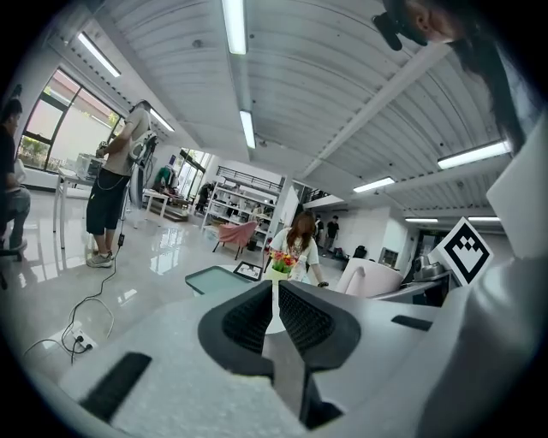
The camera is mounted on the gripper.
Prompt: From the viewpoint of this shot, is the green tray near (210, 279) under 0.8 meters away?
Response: Yes.

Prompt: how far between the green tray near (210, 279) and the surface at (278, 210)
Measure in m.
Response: Somewhere around 3.53 meters.

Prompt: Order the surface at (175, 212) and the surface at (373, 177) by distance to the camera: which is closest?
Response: Should be the surface at (373, 177).

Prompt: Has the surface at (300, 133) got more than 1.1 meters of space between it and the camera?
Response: Yes.

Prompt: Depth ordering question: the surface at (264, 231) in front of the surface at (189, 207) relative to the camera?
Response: Yes.

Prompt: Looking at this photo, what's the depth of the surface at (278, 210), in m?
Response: About 3.97 meters.

